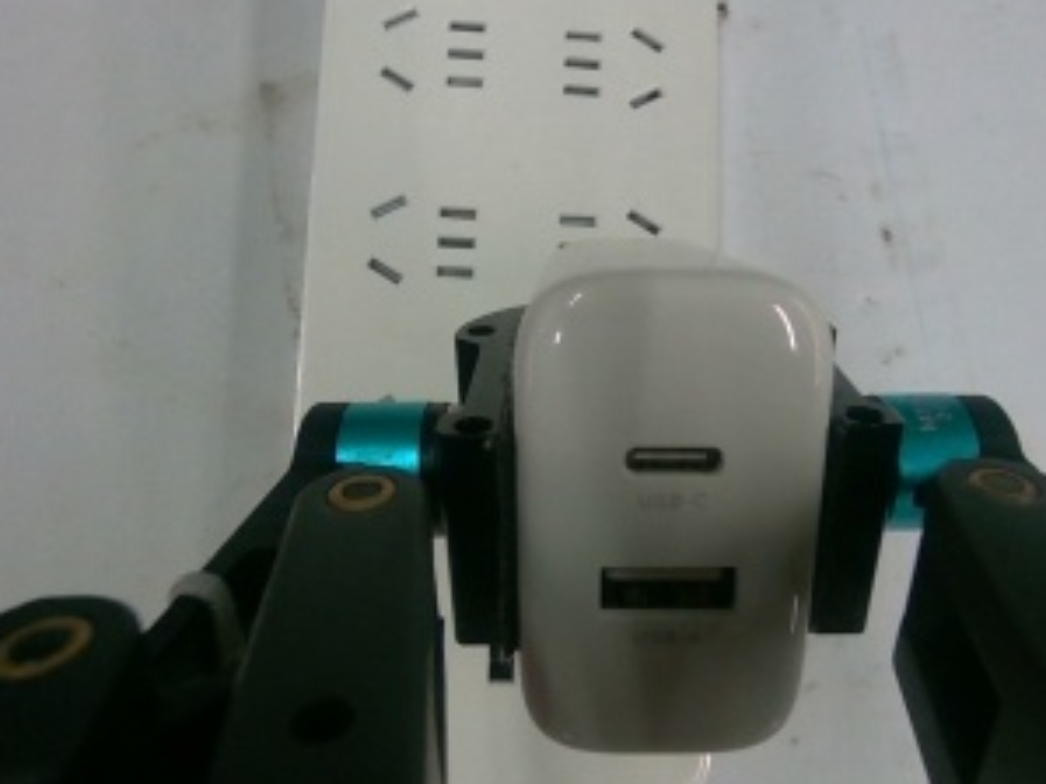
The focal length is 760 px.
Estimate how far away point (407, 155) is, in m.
0.160
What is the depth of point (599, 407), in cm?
8.2
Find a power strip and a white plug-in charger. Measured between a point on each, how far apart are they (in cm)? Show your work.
Power strip: at (519, 138), depth: about 16.3 cm
White plug-in charger: at (673, 348), depth: about 8.1 cm
Offset in the image plane: about 5.7 cm
Depth offset = 16.3 - 8.1 = 8.2 cm
Straight-line distance = sqrt(offset in the image plane^2 + depth offset^2) = sqrt(5.7^2 + 8.2^2) = 10.0 cm
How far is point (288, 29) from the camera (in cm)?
19.1
